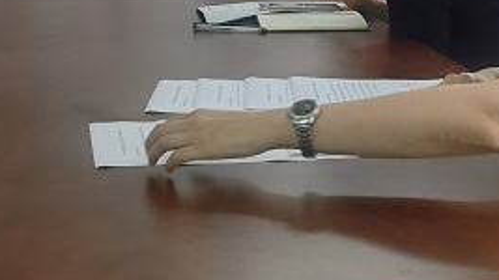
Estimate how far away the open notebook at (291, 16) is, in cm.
237.0
